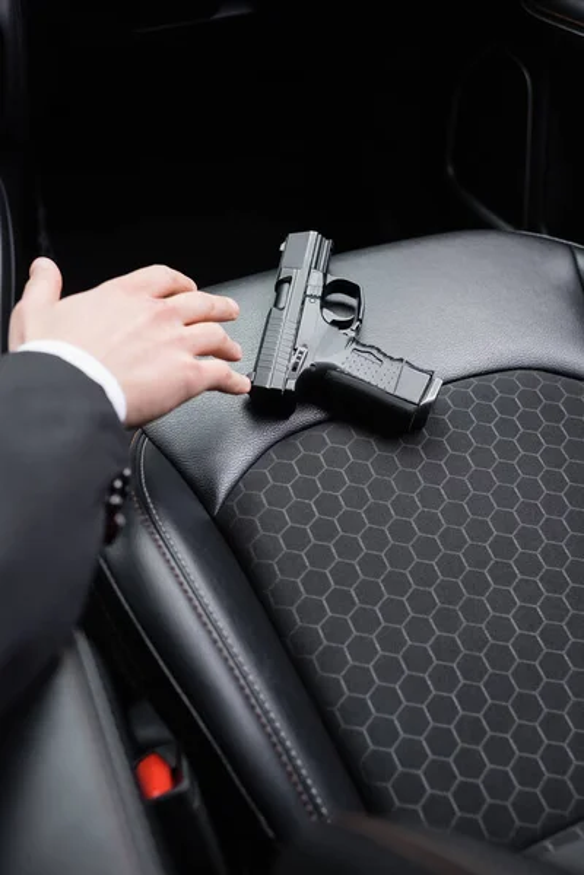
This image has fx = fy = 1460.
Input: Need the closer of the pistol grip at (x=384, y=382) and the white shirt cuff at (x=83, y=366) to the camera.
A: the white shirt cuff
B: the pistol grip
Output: A
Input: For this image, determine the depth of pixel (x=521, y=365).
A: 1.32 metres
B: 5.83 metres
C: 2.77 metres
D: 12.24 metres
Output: A
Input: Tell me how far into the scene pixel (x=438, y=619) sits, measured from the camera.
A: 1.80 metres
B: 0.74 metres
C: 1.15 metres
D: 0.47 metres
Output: C
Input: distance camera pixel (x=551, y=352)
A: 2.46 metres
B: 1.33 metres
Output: B
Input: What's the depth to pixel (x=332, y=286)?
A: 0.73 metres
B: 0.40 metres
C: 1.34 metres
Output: C
